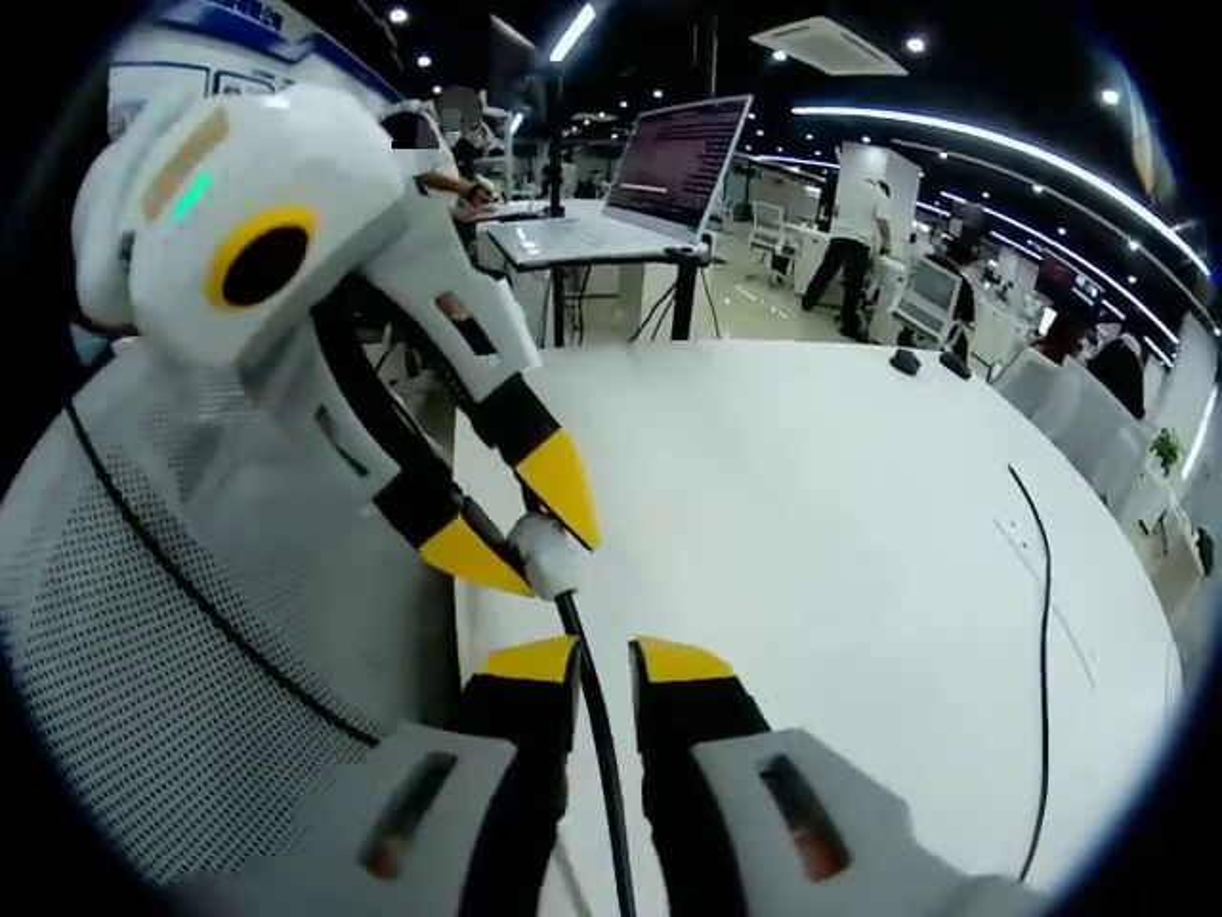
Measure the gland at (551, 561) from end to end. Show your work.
Real size ≈ 3.1 cm
Opposite edges: (529, 513), (566, 592)
Size in pixels = √((566 - 529)² + (592 - 513)²) = 87 px
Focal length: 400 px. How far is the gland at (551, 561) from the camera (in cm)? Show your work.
Depth = focal length · real size / size in pixels = 400 · 3.1 / 87 = 14.3 cm
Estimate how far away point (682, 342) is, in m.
0.59
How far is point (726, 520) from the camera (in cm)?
31.6
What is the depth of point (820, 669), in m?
0.21
